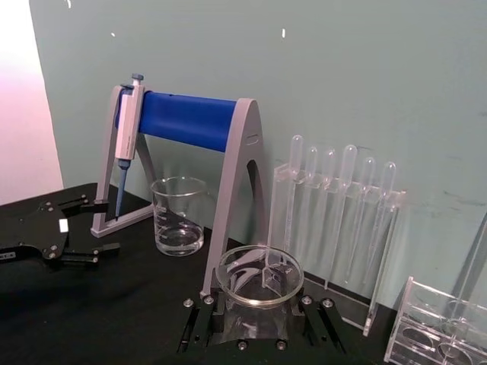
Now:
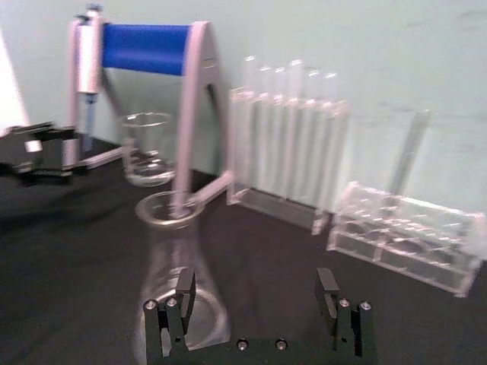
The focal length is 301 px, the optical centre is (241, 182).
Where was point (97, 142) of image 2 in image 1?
[126, 197]
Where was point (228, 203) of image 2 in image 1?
[263, 285]
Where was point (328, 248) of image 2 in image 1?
[384, 359]
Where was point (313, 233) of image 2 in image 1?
[365, 333]
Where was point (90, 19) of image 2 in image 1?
[133, 88]
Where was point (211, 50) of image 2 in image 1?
[254, 127]
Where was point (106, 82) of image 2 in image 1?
[141, 143]
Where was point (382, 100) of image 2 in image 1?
[447, 191]
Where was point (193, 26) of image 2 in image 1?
[238, 104]
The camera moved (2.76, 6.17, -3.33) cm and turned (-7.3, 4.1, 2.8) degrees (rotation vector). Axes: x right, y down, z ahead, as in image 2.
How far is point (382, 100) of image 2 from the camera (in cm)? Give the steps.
In image 1: (447, 191)
Lens distortion: small
Without the rotation = (447, 191) rotated by (7.3, -4.1, -2.8) degrees = (417, 144)
Shift in y = 144 - 100 = 44 px
Pixels from centre = 144 - 182 = -38 px
Depth = (focal length * move down - pixels from centre * move ahead) / shift = (301 * 6.17 - (-38) * (-3.33)) / 44 = (1857.17 - 126.54) / 44 = 1730.63 / 44 = 39.3 cm
